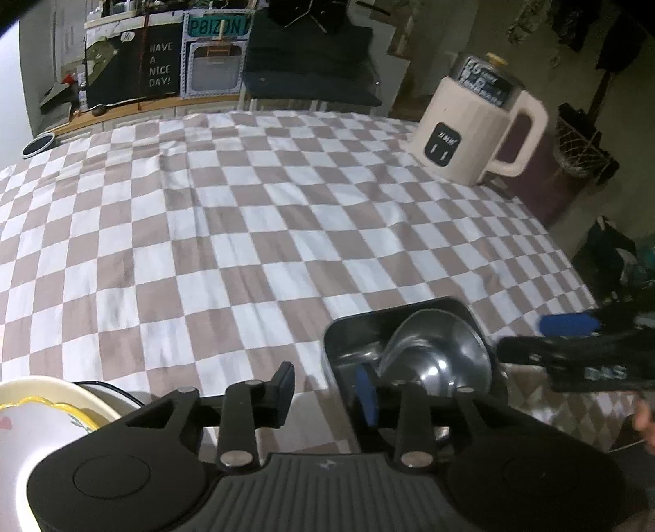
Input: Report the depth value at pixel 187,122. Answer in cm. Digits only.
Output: 37.1
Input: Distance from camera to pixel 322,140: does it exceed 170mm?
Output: yes
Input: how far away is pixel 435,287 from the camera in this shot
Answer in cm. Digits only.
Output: 30.3
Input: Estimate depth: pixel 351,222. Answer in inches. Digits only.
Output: 12.8
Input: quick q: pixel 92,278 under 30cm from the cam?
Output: yes
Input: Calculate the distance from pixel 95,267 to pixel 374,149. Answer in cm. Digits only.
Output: 41.6
